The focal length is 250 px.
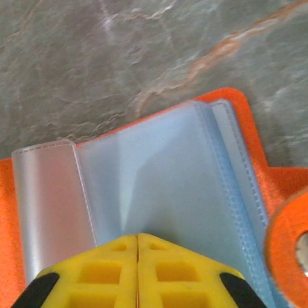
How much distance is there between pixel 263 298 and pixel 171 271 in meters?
0.030

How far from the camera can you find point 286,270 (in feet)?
0.244

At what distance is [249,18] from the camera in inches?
3.38

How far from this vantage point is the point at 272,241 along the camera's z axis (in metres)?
0.076

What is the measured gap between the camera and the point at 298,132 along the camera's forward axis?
0.080m

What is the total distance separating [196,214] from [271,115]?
0.040 metres

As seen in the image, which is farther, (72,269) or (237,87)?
(237,87)

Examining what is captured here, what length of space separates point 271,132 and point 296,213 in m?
0.026

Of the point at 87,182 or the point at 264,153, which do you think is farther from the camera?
the point at 87,182

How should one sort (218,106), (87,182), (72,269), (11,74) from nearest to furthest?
(72,269), (218,106), (87,182), (11,74)

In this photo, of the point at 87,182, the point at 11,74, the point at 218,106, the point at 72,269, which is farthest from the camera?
the point at 11,74

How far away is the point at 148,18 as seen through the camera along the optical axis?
0.104 meters

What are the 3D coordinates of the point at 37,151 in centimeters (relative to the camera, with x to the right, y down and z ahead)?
(-4.8, -0.1, 10.1)

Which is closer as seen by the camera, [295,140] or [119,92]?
[295,140]

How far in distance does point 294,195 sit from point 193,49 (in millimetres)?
61

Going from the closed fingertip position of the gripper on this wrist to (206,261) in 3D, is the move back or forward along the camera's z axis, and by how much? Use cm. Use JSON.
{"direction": "back", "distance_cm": 2.3}

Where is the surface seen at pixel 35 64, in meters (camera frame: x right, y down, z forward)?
(-0.068, -0.052, 0.138)

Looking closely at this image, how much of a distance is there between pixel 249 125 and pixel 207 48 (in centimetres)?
3.3

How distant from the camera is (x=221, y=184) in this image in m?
0.080

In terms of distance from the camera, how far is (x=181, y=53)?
97 mm

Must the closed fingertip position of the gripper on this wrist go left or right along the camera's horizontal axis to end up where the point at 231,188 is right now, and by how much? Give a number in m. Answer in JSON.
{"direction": "right", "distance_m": 0.030}

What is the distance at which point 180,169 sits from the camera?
8.6 cm

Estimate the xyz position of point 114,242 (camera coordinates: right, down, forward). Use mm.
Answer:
(-13, 29, 81)

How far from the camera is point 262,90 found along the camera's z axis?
8.4 cm

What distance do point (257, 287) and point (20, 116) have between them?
0.471 feet

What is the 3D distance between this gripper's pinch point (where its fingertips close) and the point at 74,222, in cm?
3.0

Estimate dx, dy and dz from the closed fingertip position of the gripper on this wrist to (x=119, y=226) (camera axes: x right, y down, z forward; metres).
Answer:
(-0.009, -0.005, 0.007)
